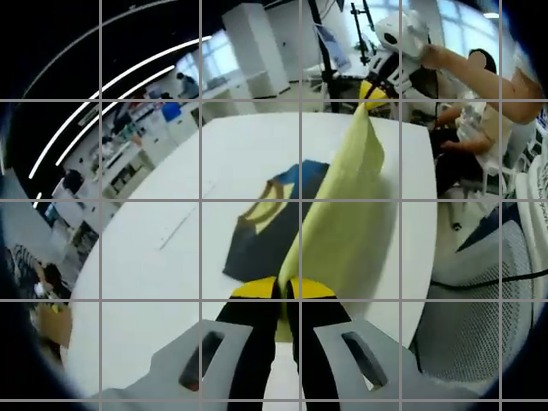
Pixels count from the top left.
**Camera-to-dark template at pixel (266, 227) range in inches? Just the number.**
14.3

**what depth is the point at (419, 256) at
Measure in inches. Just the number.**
9.0

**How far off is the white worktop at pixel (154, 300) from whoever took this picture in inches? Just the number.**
12.1

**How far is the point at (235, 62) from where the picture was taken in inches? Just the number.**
139.2

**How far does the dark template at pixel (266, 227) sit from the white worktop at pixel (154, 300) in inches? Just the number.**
13.1

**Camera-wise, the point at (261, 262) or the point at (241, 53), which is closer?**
point at (261, 262)

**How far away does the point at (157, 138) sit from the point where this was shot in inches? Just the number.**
69.4

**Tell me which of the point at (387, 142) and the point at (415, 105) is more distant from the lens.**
point at (415, 105)

